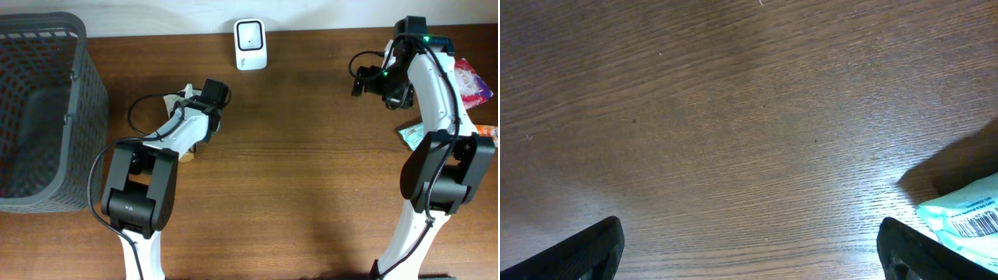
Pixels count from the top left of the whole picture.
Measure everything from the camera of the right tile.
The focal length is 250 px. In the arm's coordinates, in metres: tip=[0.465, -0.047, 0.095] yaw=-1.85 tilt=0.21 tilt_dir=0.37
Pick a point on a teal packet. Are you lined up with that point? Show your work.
Teal packet: pixel (967, 218)
Going straight down, the gripper lands at: (764, 150)
Gap right in the picture ≈ 0.129 m
Gap up in the picture ≈ -0.029 m
Picture right, in the arm's axes = (cos(yaw), sin(yaw)) = (cos(-1.85), sin(-1.85)) = (-0.276, -0.961)
Picture up, in the arm's axes = (-sin(yaw), cos(yaw)) = (0.961, -0.276)
Move = gap right * picture right + gap up * picture up = 0.129 * (-0.276, -0.961) + (-0.029) * (0.961, -0.276) = (-0.063, -0.116) m
Target = tip + move = (0.465, -0.047) + (-0.063, -0.116) = (0.402, -0.163) m
Distance to move = sqrt((-0.063)^2 + (-0.116)^2) = 0.132 m
Lined up (within 0.02 m)? 0.132 >= 0.02, so no
